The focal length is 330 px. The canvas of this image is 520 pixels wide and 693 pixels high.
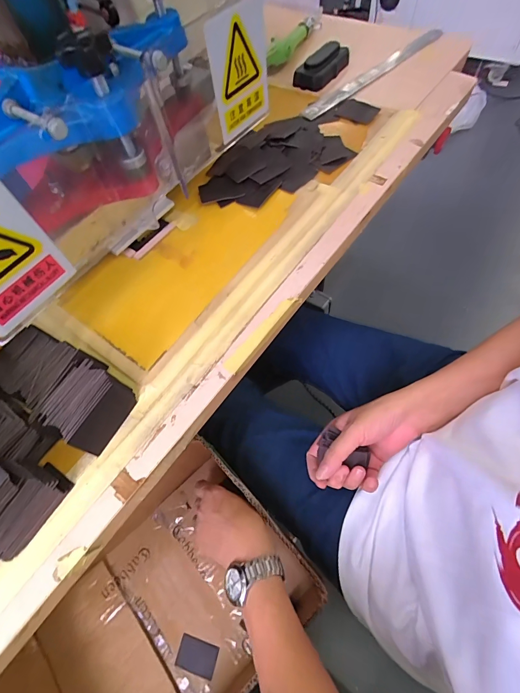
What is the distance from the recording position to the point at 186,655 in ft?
1.48

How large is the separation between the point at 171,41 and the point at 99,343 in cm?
30.0

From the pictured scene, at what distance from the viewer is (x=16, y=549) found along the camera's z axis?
0.25 m

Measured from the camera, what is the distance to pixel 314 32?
596 mm

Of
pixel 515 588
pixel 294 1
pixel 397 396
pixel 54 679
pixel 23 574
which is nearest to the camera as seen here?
pixel 515 588

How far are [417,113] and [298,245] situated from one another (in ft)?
0.95

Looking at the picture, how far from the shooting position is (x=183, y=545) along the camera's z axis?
1.690 feet

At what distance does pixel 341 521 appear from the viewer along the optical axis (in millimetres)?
413

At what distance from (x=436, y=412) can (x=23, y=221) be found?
437 millimetres

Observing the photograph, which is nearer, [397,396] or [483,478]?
[483,478]

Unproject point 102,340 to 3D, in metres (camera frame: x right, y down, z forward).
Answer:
(-0.158, -0.006, 0.329)

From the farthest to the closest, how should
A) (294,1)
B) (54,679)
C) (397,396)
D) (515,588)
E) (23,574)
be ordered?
1. (294,1)
2. (54,679)
3. (397,396)
4. (23,574)
5. (515,588)

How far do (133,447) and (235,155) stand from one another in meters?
0.36

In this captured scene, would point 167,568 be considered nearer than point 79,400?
No

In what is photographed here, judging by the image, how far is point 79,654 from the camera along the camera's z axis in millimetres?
458

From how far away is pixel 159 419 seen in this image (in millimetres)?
294

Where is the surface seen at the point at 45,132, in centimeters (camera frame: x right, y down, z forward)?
(-14.6, -14.6, 22.4)

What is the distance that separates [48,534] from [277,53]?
711mm

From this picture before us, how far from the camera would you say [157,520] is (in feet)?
1.75

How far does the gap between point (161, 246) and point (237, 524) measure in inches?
13.71

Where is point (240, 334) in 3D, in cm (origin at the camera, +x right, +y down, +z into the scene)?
(-2.0, -1.2, 32.8)

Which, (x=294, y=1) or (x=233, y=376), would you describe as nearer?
(x=233, y=376)

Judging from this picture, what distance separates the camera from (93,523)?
0.858ft
